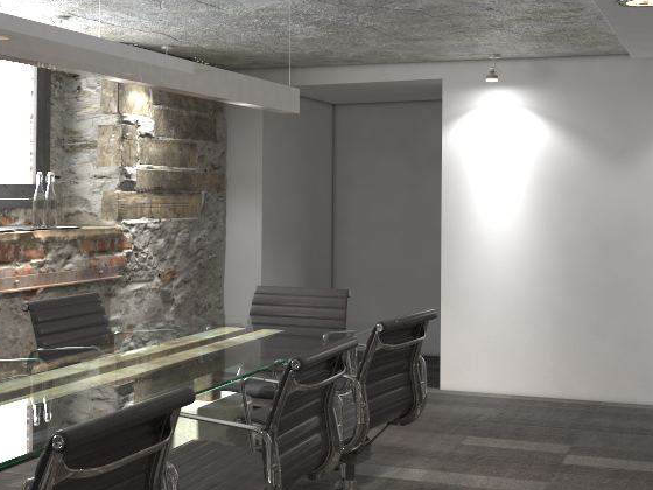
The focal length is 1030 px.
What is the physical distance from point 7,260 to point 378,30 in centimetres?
225

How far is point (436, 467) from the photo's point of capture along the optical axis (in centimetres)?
487

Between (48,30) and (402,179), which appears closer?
(48,30)

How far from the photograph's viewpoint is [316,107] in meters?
8.11

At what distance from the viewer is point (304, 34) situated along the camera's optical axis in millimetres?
5658

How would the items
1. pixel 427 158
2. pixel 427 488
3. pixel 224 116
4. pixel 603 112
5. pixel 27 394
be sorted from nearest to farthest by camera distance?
pixel 27 394 < pixel 427 488 < pixel 603 112 < pixel 224 116 < pixel 427 158

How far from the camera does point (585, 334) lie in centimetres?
644

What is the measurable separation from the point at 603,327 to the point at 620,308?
0.16 meters

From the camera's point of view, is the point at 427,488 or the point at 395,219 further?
the point at 395,219

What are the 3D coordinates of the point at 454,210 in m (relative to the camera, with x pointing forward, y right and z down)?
(6.72, 0.83, -0.23)

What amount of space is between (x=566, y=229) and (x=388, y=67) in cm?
159

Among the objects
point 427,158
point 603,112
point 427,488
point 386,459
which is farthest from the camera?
point 427,158

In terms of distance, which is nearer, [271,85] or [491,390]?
[271,85]

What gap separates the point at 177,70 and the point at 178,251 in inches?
126

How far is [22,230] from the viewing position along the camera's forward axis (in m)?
5.40

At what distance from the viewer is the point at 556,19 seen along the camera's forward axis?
507 cm

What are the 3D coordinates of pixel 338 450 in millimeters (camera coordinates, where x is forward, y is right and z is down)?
(3207, 39, 628)

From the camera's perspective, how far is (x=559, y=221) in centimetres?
647

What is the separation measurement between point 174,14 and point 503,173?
251cm

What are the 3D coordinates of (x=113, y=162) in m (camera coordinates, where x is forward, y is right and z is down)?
(6.08, -1.25, -0.48)

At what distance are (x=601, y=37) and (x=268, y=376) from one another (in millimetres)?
2654

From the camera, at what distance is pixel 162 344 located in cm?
384

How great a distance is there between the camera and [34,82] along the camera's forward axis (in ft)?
19.4
